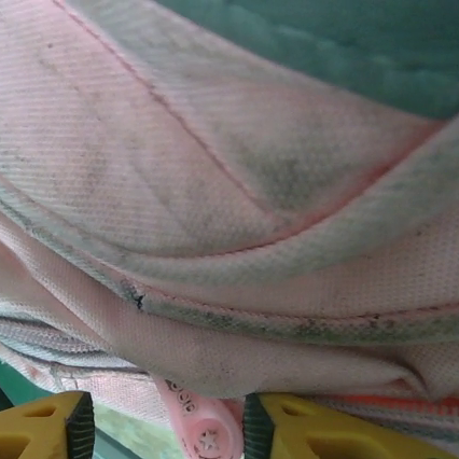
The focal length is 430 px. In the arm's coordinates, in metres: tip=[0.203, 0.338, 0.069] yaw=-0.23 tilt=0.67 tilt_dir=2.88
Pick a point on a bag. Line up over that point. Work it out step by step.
Bag: at (158, 204)
Spot straight below the gripper: (176, 403)
Offset right in the picture ≈ 0.000 m
Offset up in the picture ≈ 0.048 m
Picture right, in the arm's axes = (cos(yaw), sin(yaw)) = (cos(-0.23), sin(-0.23)) = (0.974, -0.228)
Picture up, in the arm's axes = (-sin(yaw), cos(yaw)) = (0.228, 0.974)
Move = offset right * picture right + offset up * picture up = 0.000 * (0.974, -0.228) + 0.048 * (0.228, 0.974) = (0.011, 0.047) m
Goal = tip + move = (0.203, 0.338) + (0.011, 0.047) = (0.214, 0.385) m
Length of the move = sqrt(0.011^2 + 0.047^2) = 0.048 m
Lined up before moving (within 0.02 m)? 0.048 >= 0.02, so no
